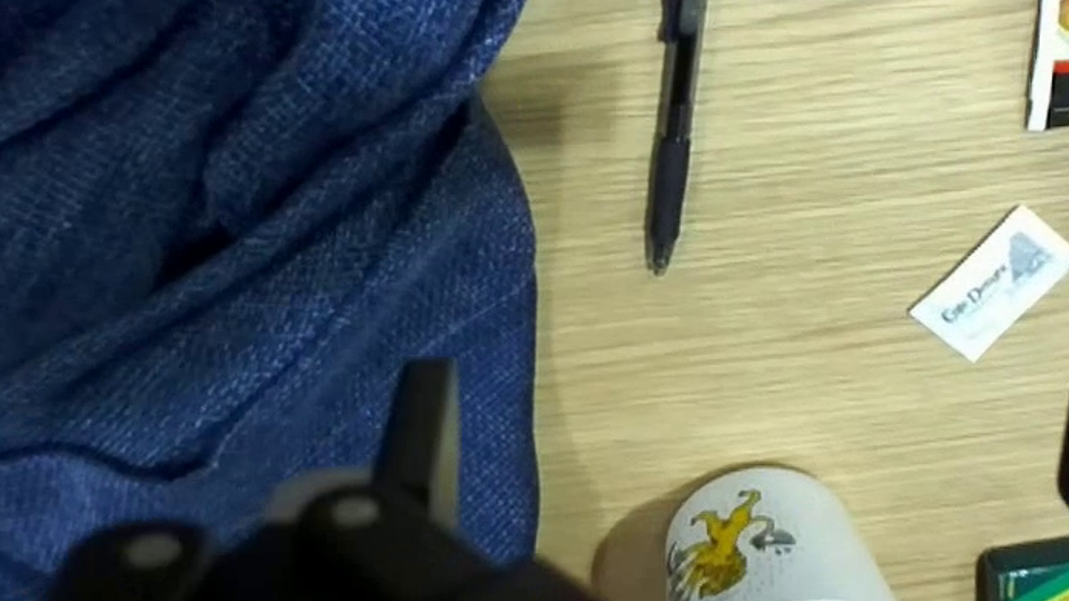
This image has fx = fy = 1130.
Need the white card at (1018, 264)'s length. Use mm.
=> I'd say 58 mm.
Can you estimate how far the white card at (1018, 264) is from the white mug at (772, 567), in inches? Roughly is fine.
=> About 6 in apart.
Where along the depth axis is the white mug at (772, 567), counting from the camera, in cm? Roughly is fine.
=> 42 cm from the camera.
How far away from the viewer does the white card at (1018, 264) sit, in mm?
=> It's about 428 mm away.
